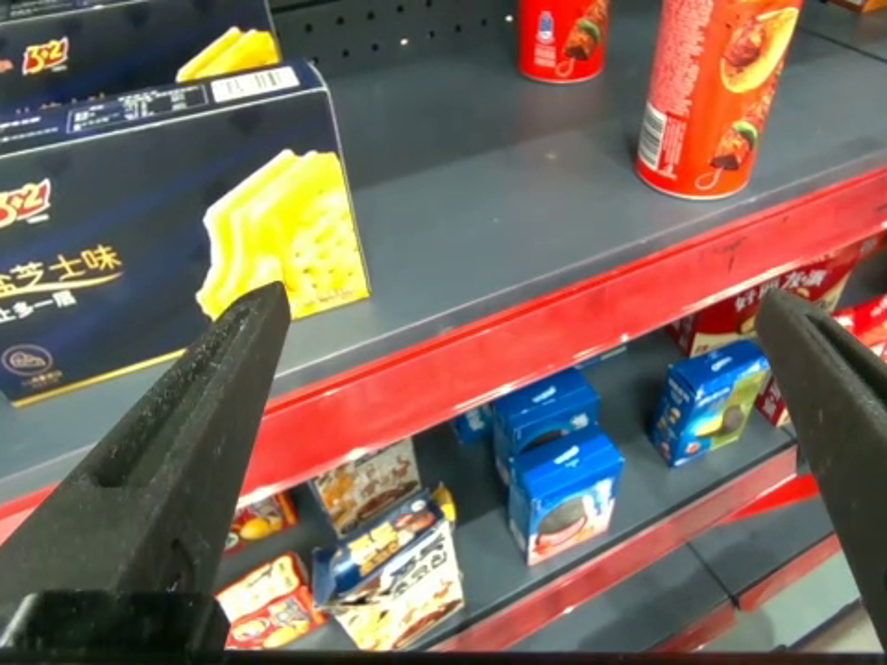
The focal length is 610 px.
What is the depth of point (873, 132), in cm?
39.0
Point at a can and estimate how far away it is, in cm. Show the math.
Pixel: (716, 102)
Endpoints: (650, 83), (770, 104)
Size in pixels = sqrt((770 - 650)**2 + (104 - 83)**2) = 122 px
Actual size ~ 6.2 cm
Depth = focal length * actual size / size in pixels = 610 * 6.2 / 122 = 31.0 cm
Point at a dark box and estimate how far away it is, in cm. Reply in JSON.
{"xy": [69, 276], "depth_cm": 22.1}
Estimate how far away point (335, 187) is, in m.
0.24
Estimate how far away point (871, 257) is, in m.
0.91
